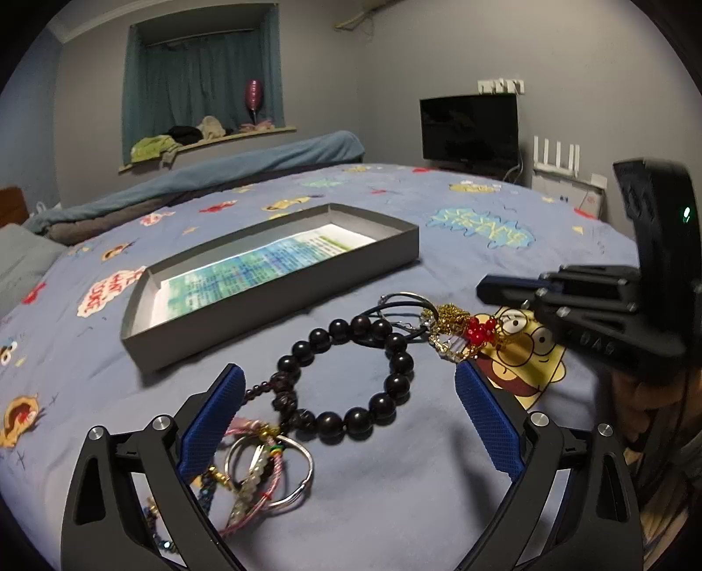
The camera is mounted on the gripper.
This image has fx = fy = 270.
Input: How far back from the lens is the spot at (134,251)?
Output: I'd say 18.4 inches.
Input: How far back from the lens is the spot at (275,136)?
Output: I'd say 81.7 inches.
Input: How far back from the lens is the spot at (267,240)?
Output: I'd say 14.5 inches.
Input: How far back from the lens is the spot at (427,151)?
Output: I'd say 63.0 inches.
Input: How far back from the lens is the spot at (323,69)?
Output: I'd say 75.6 inches.
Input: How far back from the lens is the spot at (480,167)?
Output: I'd say 52.2 inches.
